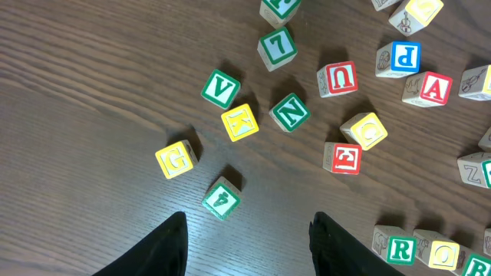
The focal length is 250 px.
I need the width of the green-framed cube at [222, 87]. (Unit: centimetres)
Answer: Close to 3.1 centimetres.
